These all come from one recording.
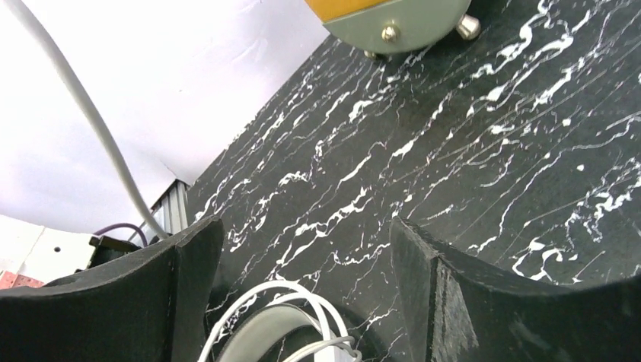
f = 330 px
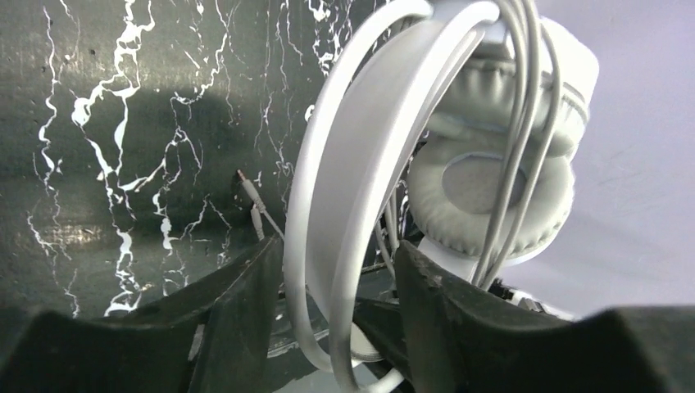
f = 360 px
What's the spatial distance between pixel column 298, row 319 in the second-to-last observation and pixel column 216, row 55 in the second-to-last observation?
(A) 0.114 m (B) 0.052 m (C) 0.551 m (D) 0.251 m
(C)

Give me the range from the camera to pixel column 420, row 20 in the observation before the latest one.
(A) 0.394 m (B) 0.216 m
(A)

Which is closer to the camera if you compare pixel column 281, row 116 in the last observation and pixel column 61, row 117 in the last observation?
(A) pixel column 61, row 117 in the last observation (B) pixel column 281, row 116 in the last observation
(A)

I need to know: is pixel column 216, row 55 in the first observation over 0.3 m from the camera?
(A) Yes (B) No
(A)

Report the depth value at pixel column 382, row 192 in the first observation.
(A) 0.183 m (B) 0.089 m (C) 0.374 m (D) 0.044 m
(C)

